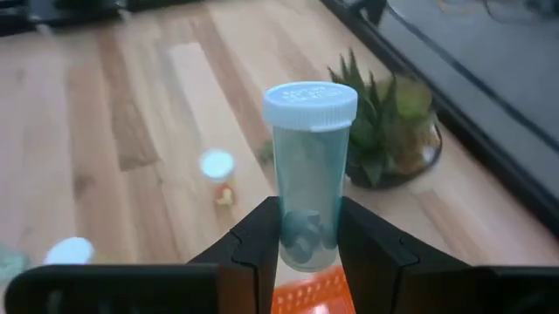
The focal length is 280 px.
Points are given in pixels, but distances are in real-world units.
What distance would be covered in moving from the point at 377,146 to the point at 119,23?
1.383ft

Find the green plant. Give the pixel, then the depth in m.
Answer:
[392, 123], 0.202 m

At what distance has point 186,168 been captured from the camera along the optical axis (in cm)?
28.9

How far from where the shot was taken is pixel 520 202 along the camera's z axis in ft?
0.94

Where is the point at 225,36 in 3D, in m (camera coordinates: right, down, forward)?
(-0.080, -0.180, 0.415)

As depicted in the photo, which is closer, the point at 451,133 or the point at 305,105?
the point at 305,105

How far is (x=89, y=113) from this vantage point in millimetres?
322

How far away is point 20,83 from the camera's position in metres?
0.34

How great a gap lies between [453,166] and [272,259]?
301 mm

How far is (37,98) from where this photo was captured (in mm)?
331

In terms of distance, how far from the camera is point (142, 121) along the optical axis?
32.0cm

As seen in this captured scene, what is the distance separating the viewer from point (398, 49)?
388 mm

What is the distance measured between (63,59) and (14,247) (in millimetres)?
252

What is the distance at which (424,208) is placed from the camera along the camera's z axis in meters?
0.28

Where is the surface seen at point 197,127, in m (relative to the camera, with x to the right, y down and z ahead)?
(-0.093, -0.034, 0.319)

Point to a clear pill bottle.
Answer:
(307,175)

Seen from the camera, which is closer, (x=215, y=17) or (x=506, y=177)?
(x=506, y=177)

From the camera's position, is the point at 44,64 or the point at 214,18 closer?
the point at 44,64

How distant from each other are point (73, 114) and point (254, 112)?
206mm
